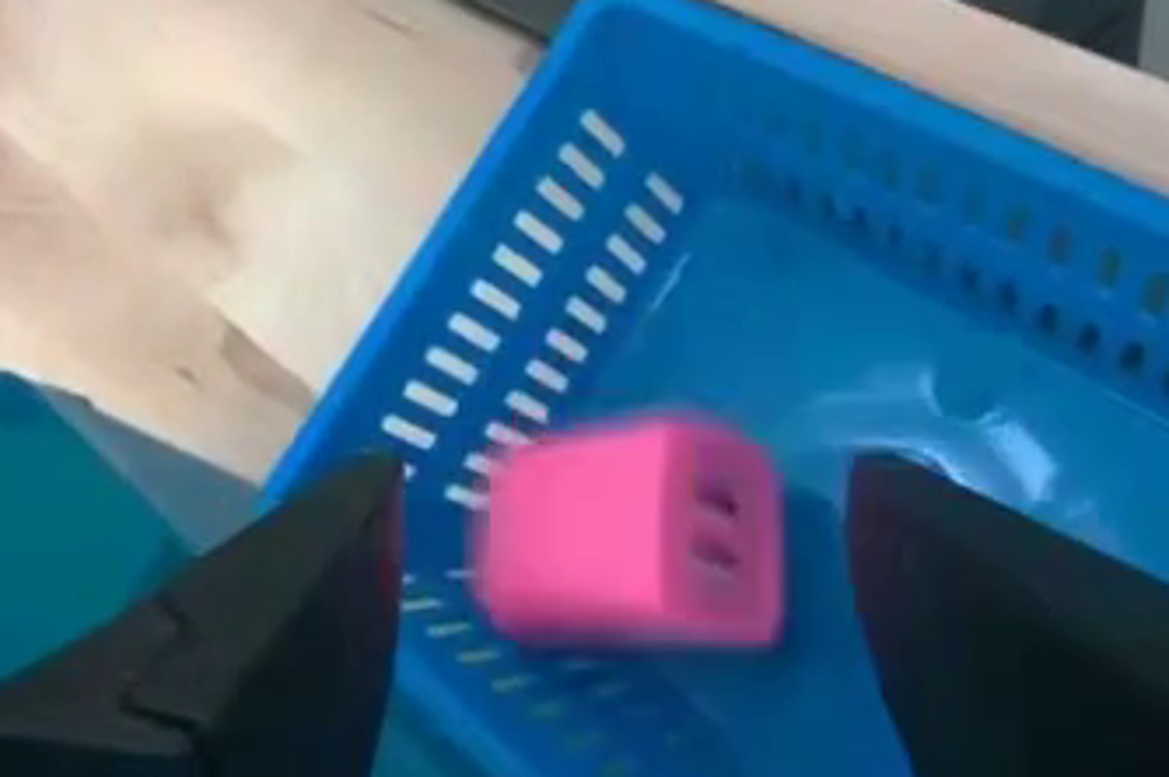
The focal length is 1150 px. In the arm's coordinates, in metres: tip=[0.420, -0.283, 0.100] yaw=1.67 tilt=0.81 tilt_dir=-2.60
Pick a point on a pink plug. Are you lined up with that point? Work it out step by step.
Pink plug: at (631, 519)
Going straight down, the gripper lands at: (837, 603)
Gap right in the picture ~ -0.020 m
Gap up in the picture ~ 0.008 m
Picture right, in the arm's axes = (cos(yaw), sin(yaw)) = (cos(1.67), sin(1.67)) = (-0.099, 0.995)
Picture up, in the arm's axes = (-sin(yaw), cos(yaw)) = (-0.995, -0.099)
Move = gap right * picture right + gap up * picture up = -0.020 * (-0.099, 0.995) + 0.008 * (-0.995, -0.099) = (-0.006, -0.021) m
New position = tip + move = (0.420, -0.283) + (-0.006, -0.021) = (0.414, -0.304) m
Length of the move = sqrt((-0.006)**2 + (-0.021)**2) = 0.022 m
Lined up (within 0.02 m)? 0.022 >= 0.02, so no
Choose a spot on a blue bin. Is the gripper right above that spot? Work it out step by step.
Blue bin: at (747, 239)
Going straight down, the gripper lands at: (837, 603)
Gap right in the picture ~ -0.011 m
Gap up in the picture ~ 0.071 m
Picture right, in the arm's axes = (cos(yaw), sin(yaw)) = (cos(1.67), sin(1.67)) = (-0.099, 0.995)
Picture up, in the arm's axes = (-sin(yaw), cos(yaw)) = (-0.995, -0.099)
Move = gap right * picture right + gap up * picture up = -0.011 * (-0.099, 0.995) + 0.071 * (-0.995, -0.099) = (-0.070, -0.018) m
New position = tip + move = (0.420, -0.283) + (-0.070, -0.018) = (0.350, -0.301) m
Length of the move = sqrt((-0.070)**2 + (-0.018)**2) = 0.072 m
Lined up (within 0.02 m)? 0.072 >= 0.02, so no
